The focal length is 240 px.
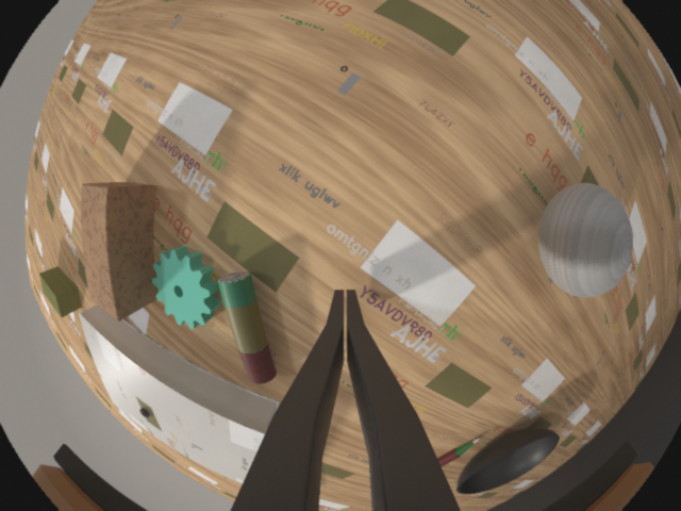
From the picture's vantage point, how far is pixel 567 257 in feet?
0.218

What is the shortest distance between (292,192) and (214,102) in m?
0.074

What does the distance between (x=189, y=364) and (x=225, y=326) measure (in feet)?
0.204

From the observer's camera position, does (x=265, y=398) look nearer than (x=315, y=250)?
No

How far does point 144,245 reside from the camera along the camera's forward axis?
0.115m

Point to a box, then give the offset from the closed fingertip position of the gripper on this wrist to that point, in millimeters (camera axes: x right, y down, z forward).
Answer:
(119,245), offset (-130, -30, -18)

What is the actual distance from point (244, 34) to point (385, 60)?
0.087 metres

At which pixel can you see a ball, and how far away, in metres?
(585, 240), 0.057 metres

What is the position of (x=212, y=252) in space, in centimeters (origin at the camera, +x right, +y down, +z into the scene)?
(-7.3, -0.2, 12.1)

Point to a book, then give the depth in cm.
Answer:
(178, 397), 11.7 cm

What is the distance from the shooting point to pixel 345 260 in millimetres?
115

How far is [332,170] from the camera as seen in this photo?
0.346 ft

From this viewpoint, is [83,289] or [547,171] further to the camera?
[83,289]

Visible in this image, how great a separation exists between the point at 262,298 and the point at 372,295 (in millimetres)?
60

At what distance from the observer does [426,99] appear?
0.092 meters

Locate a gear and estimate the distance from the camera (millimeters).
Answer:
(190, 284), 115 millimeters

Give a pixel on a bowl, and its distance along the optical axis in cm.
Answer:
(501, 450), 11.3 cm

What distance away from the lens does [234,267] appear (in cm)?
12.2

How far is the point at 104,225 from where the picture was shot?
0.268 feet

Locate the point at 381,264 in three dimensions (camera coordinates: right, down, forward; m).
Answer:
(0.020, 0.004, 0.114)

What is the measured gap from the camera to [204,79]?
9.7cm

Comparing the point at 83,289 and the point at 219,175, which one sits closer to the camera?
the point at 219,175

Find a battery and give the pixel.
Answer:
(247, 326)
